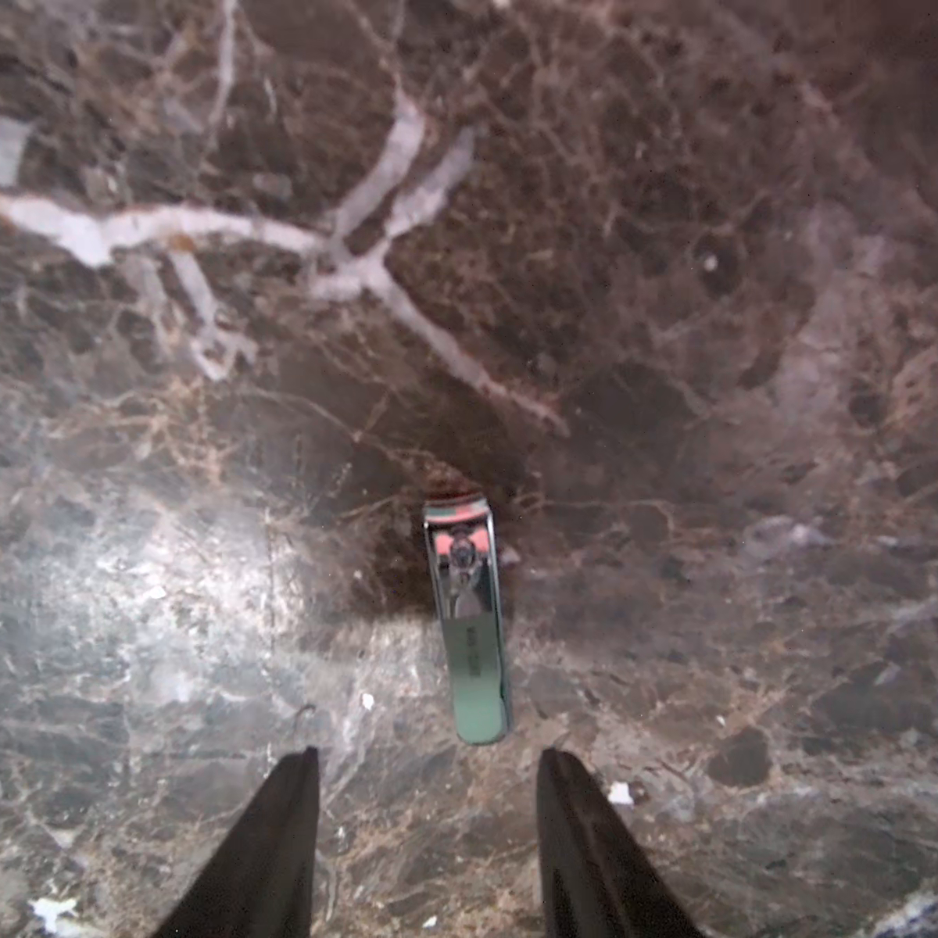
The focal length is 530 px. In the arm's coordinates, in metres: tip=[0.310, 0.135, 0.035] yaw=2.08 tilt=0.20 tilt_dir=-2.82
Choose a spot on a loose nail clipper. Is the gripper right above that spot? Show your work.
Loose nail clipper: pixel (469, 624)
Going straight down, the gripper lands at: (423, 692)
Gap right in the picture: about 0.010 m
Gap up in the picture: about 0.017 m
Picture right, in the arm's axes = (cos(yaw), sin(yaw)) = (cos(2.08), sin(2.08)) = (-0.487, 0.873)
Picture up, in the arm's axes = (-sin(yaw), cos(yaw)) = (-0.873, -0.487)
Move = gap right * picture right + gap up * picture up = 0.010 * (-0.487, 0.873) + 0.017 * (-0.873, -0.487) = (-0.020, 0.000) m
New position = tip + move = (0.310, 0.135) + (-0.020, 0.000) = (0.290, 0.135) m
Length of the move = sqrt((-0.020)^2 + 0.000^2) = 0.02000 m
Lined up (within 0.02 m)? 0.02000 >= 0.02, so no
